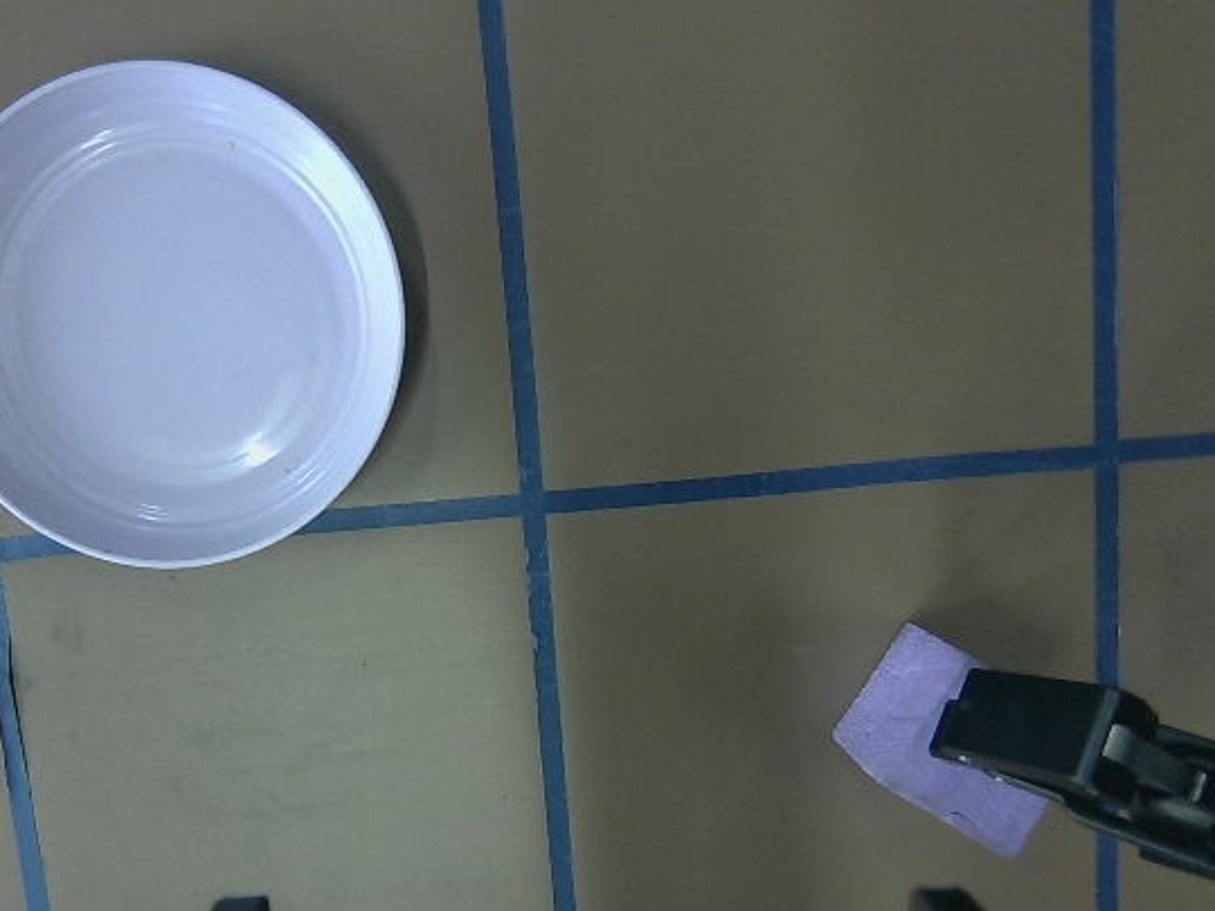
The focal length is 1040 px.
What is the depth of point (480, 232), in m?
0.434
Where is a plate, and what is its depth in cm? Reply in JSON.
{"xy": [158, 304], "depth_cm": 43.8}
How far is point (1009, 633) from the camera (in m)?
0.448
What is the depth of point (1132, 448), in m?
0.436
